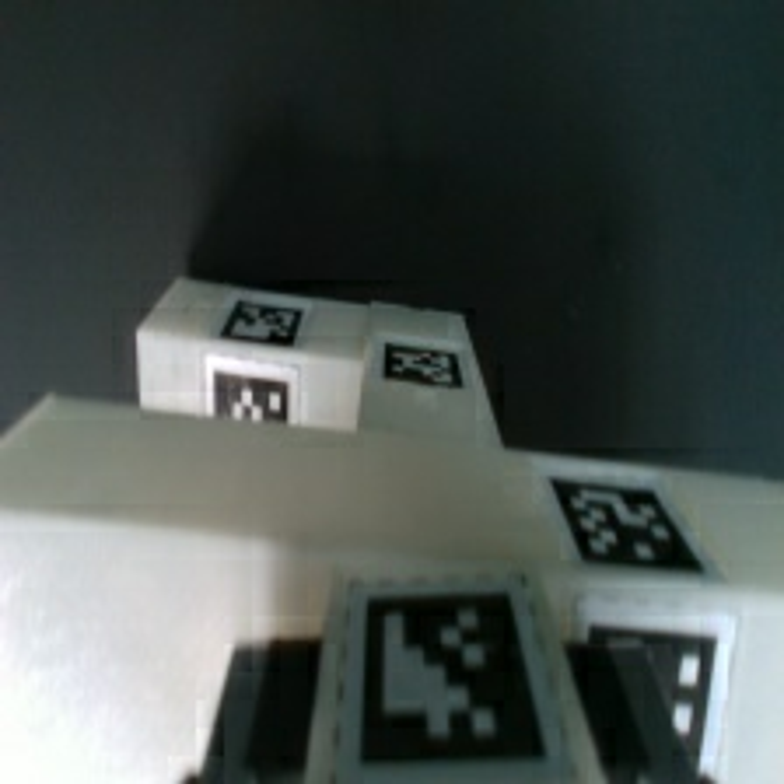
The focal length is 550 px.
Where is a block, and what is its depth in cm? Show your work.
Location: (421, 376)
Edge pixels: (370, 367), (481, 381)
Size in pixels = sqrt((481 - 370)**2 + (381 - 367)**2) = 112 px
Real size ~ 2.6 cm
Distance from the camera = focal length * real size / size in pixels = 550 * 2.6 / 112 = 12.8 cm
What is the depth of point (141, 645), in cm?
8.9
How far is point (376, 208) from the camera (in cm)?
17.4
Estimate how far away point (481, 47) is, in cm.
16.6
